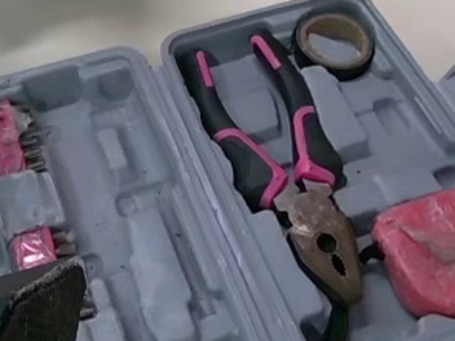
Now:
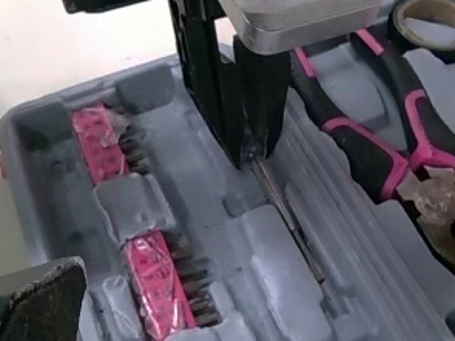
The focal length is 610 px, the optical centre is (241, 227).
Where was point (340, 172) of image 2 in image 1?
[222, 180]
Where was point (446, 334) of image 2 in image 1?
[298, 338]
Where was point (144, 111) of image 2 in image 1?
[51, 109]
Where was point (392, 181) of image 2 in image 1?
[270, 192]
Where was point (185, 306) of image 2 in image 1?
hidden
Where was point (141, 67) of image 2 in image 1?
[48, 66]
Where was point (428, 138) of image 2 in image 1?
[308, 153]
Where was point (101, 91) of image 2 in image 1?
[7, 88]
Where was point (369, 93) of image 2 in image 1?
[265, 105]
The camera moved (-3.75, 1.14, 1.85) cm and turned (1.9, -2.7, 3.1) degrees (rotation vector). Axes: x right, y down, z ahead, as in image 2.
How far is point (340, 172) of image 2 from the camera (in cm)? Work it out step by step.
Same point in image 1: (222, 180)
Lens distortion: small
Without the rotation = (222, 180) rotated by (-1.9, 2.7, -3.1) degrees = (249, 201)
Shift in x = 249 − 340 = -91 px
Pixels from centre = 249 − 241 = 8 px
Depth = (focal length × move right − pixels from centre × move ahead) ÷ shift = (610 × (-3.75) − 8 × 1.85) ÷ (-91) = (-2287.5 − 14.8) ÷ (-91) = -2302.3 ÷ (-91) = 25.3 cm
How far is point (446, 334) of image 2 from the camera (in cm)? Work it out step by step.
Same point in image 1: (298, 338)
Lens distortion: small
Without the rotation = (298, 338) rotated by (-1.9, 2.7, -3.1) degrees = (334, 356)
Shift in x = 334 − 446 = -112 px
Pixels from centre = 334 − 241 = 93 px
Depth = (focal length × move right − pixels from centre × move ahead) ÷ shift = (610 × (-3.75) − 93 × 1.85) ÷ (-112) = (-2287.5 − 172.05) ÷ (-112) = -2459.55 ÷ (-112) = 22.0 cm
